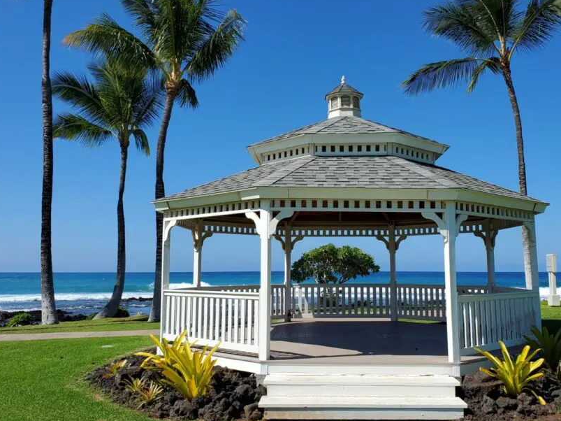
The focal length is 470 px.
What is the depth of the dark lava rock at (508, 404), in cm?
699.2
